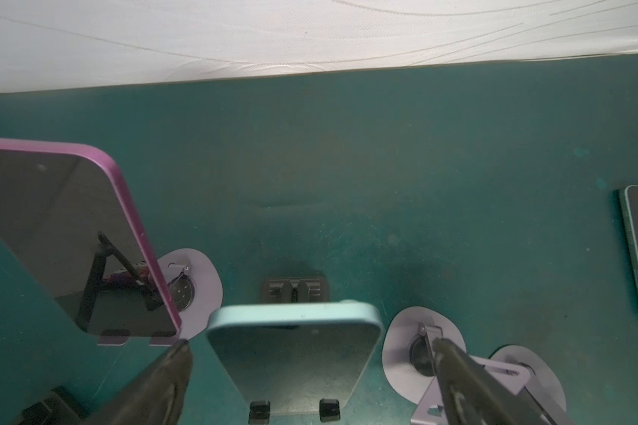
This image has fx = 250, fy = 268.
Q1. Measure how far the purple-edged phone is from the gripper's fingertips.
[1] 13.6 cm [2] 25.8 cm
A1. 1

